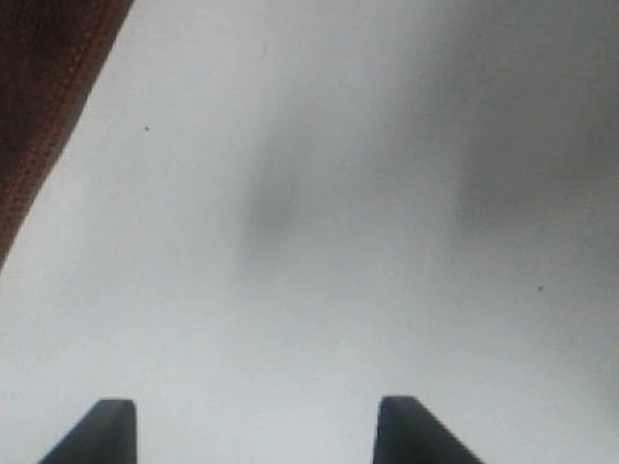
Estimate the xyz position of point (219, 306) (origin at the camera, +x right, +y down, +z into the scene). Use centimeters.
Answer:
(-2.2, 1.8, 18.2)

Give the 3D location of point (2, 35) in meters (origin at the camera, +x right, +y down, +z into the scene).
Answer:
(-0.061, -0.039, 0.150)

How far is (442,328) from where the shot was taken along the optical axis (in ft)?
0.622

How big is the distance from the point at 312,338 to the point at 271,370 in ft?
0.044

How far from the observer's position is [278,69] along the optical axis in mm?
163

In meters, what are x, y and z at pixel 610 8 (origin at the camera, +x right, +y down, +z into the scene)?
(0.061, -0.046, 0.165)

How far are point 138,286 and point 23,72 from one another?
54mm

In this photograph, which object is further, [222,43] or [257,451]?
[257,451]

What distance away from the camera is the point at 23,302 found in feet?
0.578

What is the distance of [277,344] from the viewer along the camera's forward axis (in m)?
0.187

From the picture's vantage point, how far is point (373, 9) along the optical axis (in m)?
0.160

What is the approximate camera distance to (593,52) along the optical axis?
16.8cm

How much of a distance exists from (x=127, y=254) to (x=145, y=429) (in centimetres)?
4.9

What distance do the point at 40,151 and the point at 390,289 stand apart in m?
0.086

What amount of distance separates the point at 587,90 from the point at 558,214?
0.093 ft

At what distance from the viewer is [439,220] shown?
7.05 inches

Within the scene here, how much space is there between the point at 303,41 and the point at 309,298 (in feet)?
0.196

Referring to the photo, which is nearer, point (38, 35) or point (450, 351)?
point (38, 35)

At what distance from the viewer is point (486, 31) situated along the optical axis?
164mm

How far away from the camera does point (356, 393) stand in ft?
0.637
